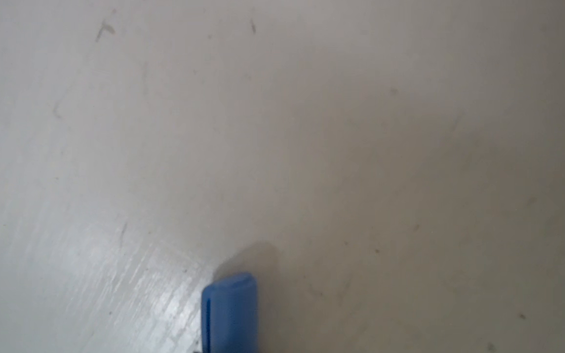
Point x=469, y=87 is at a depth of 8.6 centimetres.
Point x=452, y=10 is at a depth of 8.4 centimetres.
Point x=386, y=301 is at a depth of 9.2 centimetres.
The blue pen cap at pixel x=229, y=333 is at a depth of 8.3 centimetres.
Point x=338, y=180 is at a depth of 8.9 centimetres.
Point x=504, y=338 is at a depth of 9.2 centimetres.
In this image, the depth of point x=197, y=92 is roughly 8.6 centimetres.
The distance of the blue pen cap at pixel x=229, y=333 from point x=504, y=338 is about 7.1 centimetres.
